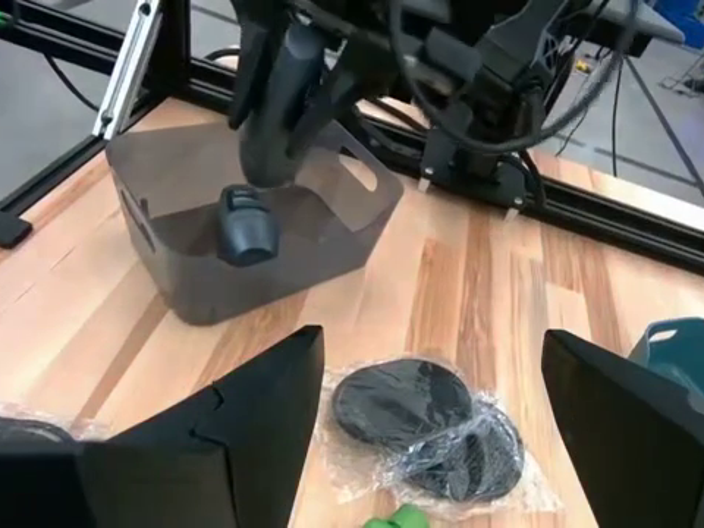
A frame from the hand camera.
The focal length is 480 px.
- what's the gap in depth from the spot at pixel [549, 439] to the spot at pixel [49, 44]
A) 442 millimeters B) 49 millimeters C) 213 millimeters D) 102 millimeters
- C
- Tell me the distance from the viewpoint to the spot at pixel [110, 247].
A) 192 millimeters B) 93 millimeters C) 45 millimeters D) 394 millimeters
- D
- How much is the distance from the spot at pixel [49, 44] to the spot at pixel [145, 41]?
A) 527 millimeters B) 157 millimeters C) 967 millimeters D) 288 millimeters
- B
- Is the distance from the camera to the spot at pixel [459, 295] smaller than the distance from the camera to the spot at pixel [458, 489]?
A) No B) Yes
- A
- Would the spot at pixel [700, 140] be farther from the viewpoint than the spot at pixel [145, 41]?
A) Yes B) No
- A
- Give me the direct distance from the spot at pixel [549, 439] to the spot at pixel [458, 489].
A) 591 millimeters B) 323 millimeters C) 177 millimeters D) 97 millimeters
- D
